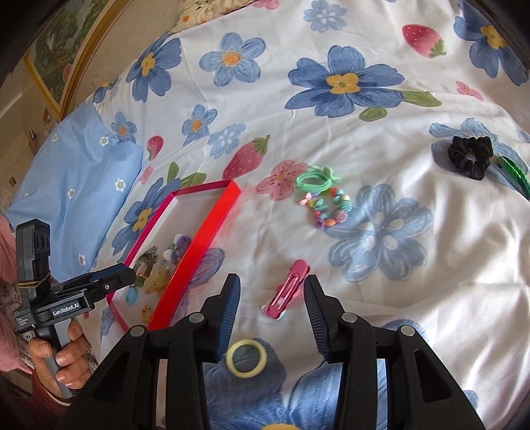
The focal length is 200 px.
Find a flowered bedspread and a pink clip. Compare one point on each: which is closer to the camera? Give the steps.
Flowered bedspread: pixel (367, 90), depth ≈ 32.2 cm
Pink clip: pixel (298, 271), depth ≈ 17.8 cm
Depths: 17.8 < 32.2
Closer: pink clip
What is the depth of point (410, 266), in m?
0.140
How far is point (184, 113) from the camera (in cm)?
54.0
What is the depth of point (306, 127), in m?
0.333
